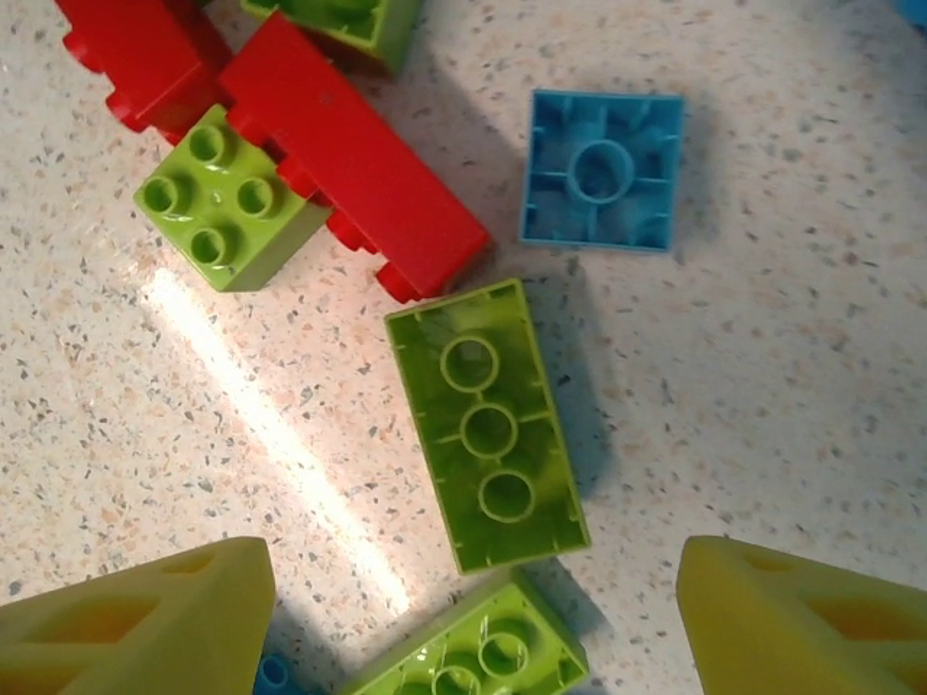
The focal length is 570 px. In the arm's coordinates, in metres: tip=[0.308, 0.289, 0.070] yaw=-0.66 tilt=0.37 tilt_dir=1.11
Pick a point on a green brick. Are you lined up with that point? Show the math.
Green brick: pixel (478, 390)
Going straight down, the gripper lands at: (486, 486)
Gap right in the image ≈ -0.002 m
Gap up in the image ≈ 0.022 m
Image right, in the arm's axes = (cos(yaw), sin(yaw)) = (cos(-0.66), sin(-0.66)) = (0.790, -0.613)
Image up, in the arm's axes = (-sin(yaw), cos(yaw)) = (0.613, 0.790)
Move = gap right × image right + gap up × image up = -0.002 × (0.790, -0.613) + 0.022 × (0.613, 0.790) = (0.012, 0.019) m
New position = tip + move = (0.308, 0.289) + (0.012, 0.019) = (0.320, 0.308) m
Length of the move = √(0.012² + 0.019²) = 0.022 m
Lined up (within 0.02 m)? 0.022 ≥ 0.02, so no
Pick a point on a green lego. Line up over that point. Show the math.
Green lego: pixel (500, 640)
Going straight down, the gripper lands at: (486, 486)
Gap right in the image ≈ 0.003 m
Gap up in the image ≈ -0.047 m
Image right, in the arm's axes = (cos(yaw), sin(yaw)) = (cos(-0.66), sin(-0.66)) = (0.790, -0.613)
Image up, in the arm's axes = (-sin(yaw), cos(yaw)) = (0.613, 0.790)
Move = gap right × image right + gap up × image up = 0.003 × (0.790, -0.613) + (-0.047) × (0.613, 0.790) = (-0.026, -0.039) m
New position = tip + move = (0.308, 0.289) + (-0.026, -0.039) = (0.282, 0.250) m
Length of the move = √((-0.026)² + (-0.039)²) = 0.047 m
Lined up to begin with (within 0.02 m)? 0.047 ≥ 0.02, so no
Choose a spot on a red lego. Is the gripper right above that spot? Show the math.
Red lego: pixel (297, 109)
Going straight down, the gripper lands at: (486, 486)
Gap right in the image ≈ -0.037 m
Gap up in the image ≈ 0.082 m
Image right, in the arm's axes = (cos(yaw), sin(yaw)) = (cos(-0.66), sin(-0.66)) = (0.790, -0.613)
Image up, in the arm's axes = (-sin(yaw), cos(yaw)) = (0.613, 0.790)
Move = gap right × image right + gap up × image up = -0.037 × (0.790, -0.613) + 0.082 × (0.613, 0.790) = (0.021, 0.087) m
New position = tip + move = (0.308, 0.289) + (0.021, 0.087) = (0.329, 0.376) m
Length of the move = √(0.021² + 0.087²) = 0.089 m
Lined up (within 0.02 m)? 0.089 ≥ 0.02, so no
